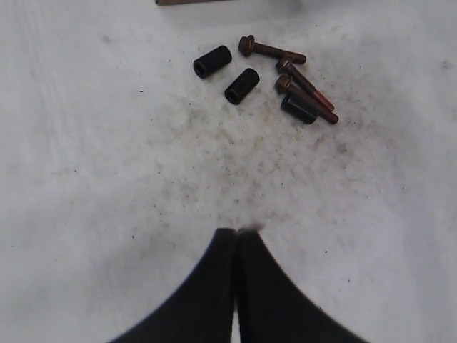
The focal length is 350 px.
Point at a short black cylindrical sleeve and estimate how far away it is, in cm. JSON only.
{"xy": [213, 62], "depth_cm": 31.8}
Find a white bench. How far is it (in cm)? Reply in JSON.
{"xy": [86, 179], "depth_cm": 26.4}
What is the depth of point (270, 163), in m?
0.322
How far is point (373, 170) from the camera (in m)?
0.361
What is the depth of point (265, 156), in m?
0.323
